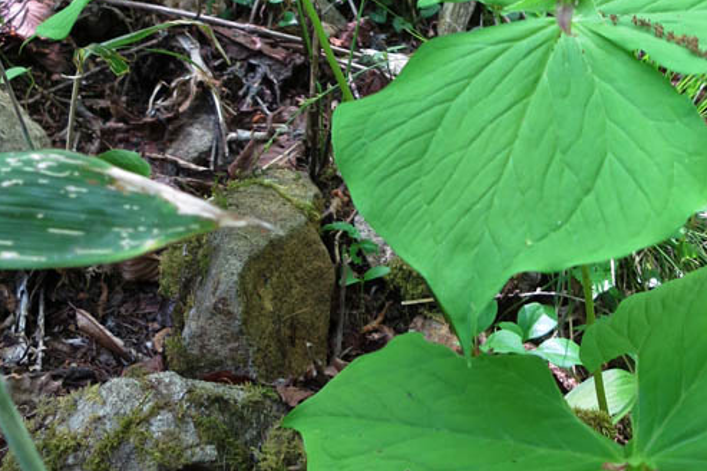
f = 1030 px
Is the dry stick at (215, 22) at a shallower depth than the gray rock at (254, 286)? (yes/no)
no
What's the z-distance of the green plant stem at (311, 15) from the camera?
61.0 centimeters
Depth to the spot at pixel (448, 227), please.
48.0 centimeters
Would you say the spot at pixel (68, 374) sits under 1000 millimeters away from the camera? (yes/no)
yes
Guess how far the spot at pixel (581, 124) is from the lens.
50.2 centimeters
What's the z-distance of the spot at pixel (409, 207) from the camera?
49.2 centimeters
